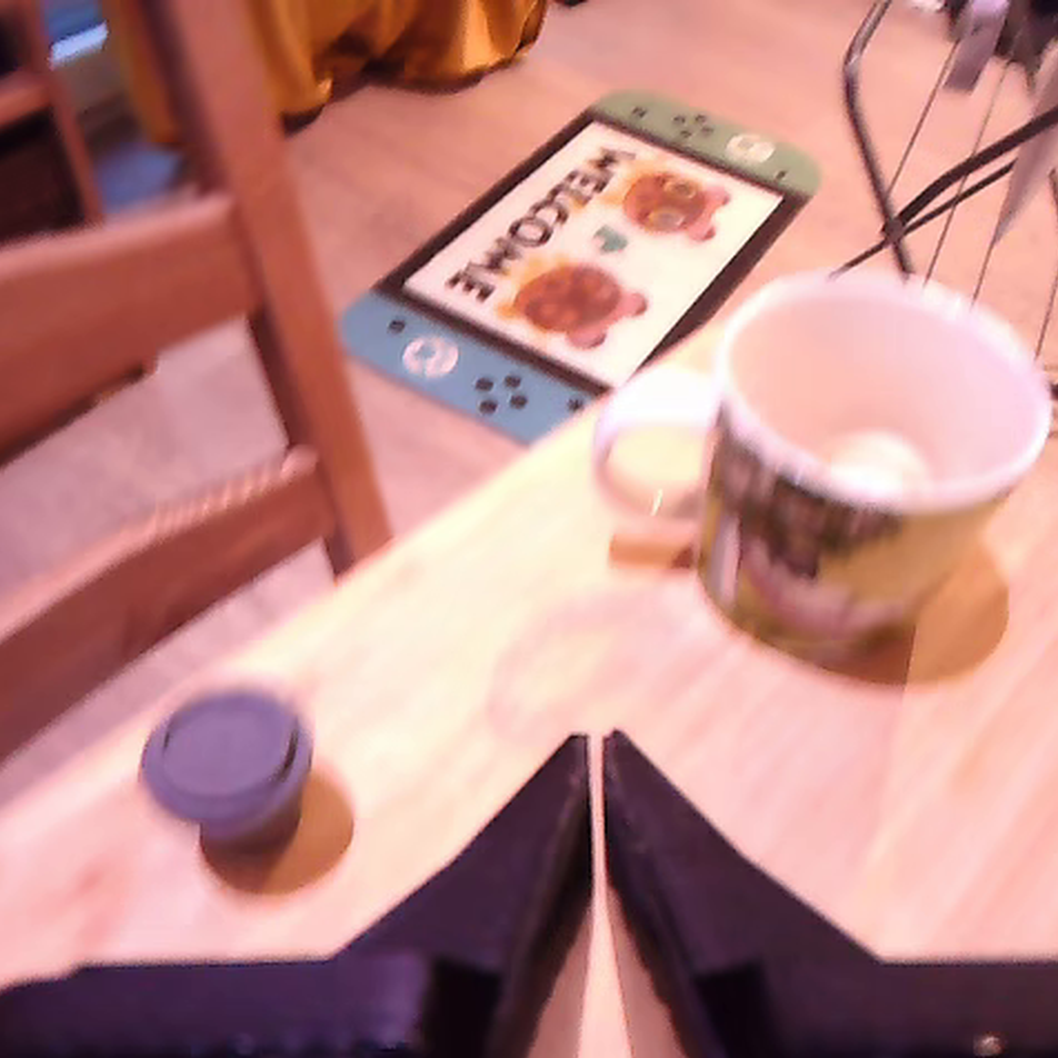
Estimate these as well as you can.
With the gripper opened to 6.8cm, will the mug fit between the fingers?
No.

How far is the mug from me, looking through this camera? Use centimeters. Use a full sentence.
As far as I can tell, the mug is 29.4cm from the camera.

